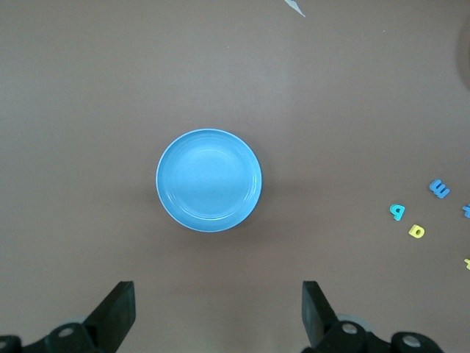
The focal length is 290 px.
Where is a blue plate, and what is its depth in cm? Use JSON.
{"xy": [208, 179], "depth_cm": 55.1}
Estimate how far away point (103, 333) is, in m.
0.12
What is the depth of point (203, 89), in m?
0.53
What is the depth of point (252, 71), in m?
0.52
